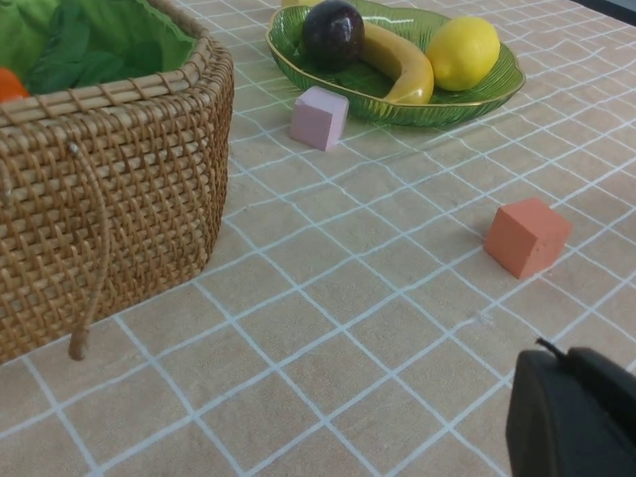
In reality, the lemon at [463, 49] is seven centimetres wide.
